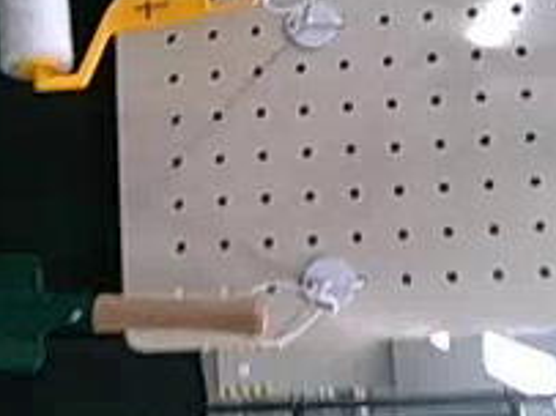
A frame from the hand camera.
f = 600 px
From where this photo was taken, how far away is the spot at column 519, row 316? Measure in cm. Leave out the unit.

38.8

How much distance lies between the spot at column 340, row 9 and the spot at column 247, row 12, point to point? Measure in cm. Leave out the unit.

6.3

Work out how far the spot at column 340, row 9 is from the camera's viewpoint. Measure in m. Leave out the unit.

0.407

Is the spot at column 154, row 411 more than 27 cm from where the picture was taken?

Yep

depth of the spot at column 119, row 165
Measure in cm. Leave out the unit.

41.2

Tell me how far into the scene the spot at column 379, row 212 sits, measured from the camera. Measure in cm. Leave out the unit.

39.3

